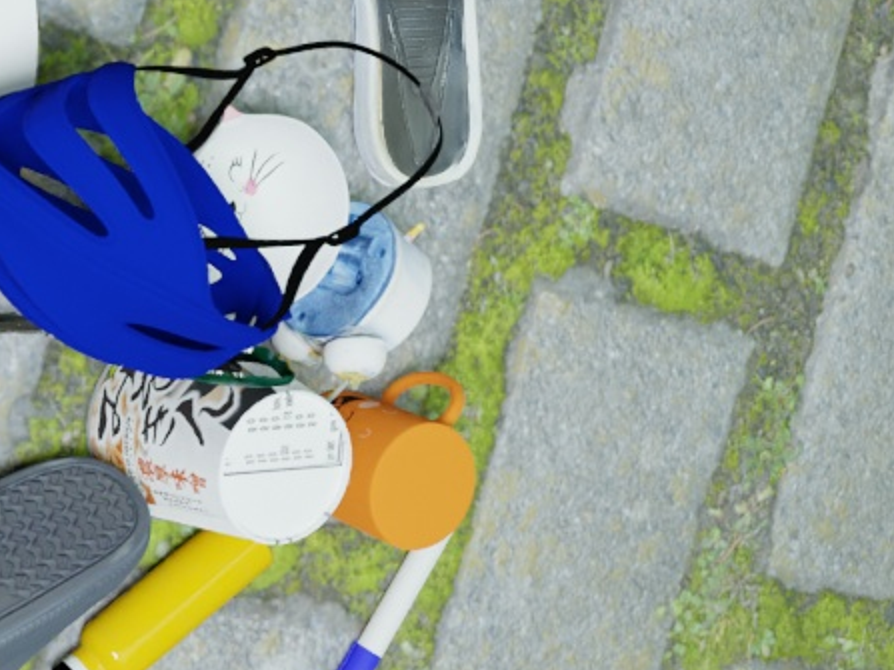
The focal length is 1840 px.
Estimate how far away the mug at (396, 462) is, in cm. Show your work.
Edges: (408, 373), (407, 552)
Actual size ≈ 11.0 cm
Apparent size = √((408 - 407)² + (552 - 373)²) = 179 px
Distance from the camera = focal length × actual size / apparent size = 1840 × 11.0 / 179 = 113.1 cm
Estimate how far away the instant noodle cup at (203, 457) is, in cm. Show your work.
Edges: (87, 444), (352, 464)
Actual size ≈ 15.2 cm
Apparent size = √((352 - 87)² + (464 - 444)²) = 266 px
Distance from the camera = focal length × actual size / apparent size = 1840 × 15.2 / 266 = 105.1 cm
